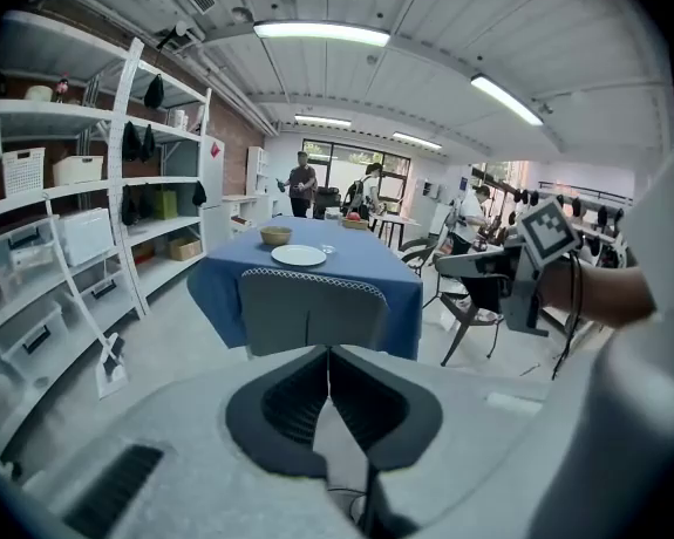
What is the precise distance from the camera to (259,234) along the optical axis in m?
0.64

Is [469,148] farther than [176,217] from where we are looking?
Yes

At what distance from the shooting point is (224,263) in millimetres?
412

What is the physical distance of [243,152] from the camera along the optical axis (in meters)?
3.20

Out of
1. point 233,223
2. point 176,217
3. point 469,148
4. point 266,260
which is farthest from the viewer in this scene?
point 469,148

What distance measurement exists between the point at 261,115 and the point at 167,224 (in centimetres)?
326.2

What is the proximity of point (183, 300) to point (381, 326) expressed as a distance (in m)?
1.70

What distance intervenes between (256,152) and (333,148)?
2311 mm

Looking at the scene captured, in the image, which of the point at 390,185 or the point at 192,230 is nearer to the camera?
the point at 192,230

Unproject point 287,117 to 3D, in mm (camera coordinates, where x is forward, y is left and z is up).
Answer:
(3655, 1264, 4011)

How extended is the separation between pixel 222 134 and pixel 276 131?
7.047 ft

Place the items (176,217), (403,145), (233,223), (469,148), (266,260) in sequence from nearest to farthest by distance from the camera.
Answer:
(266,260)
(176,217)
(233,223)
(469,148)
(403,145)

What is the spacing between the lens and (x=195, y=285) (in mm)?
427

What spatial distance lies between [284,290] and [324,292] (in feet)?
0.27

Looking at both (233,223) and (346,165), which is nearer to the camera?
(233,223)

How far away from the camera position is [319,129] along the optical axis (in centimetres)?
426.0

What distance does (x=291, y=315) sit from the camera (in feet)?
1.30

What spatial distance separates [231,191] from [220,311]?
3638 mm

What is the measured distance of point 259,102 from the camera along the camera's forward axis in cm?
246.8

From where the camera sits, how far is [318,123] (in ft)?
13.15

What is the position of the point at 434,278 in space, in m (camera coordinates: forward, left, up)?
(2.611, -1.525, -0.149)

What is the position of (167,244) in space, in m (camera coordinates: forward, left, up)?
(1.572, 2.003, 0.273)

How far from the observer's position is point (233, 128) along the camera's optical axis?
255.2 centimetres
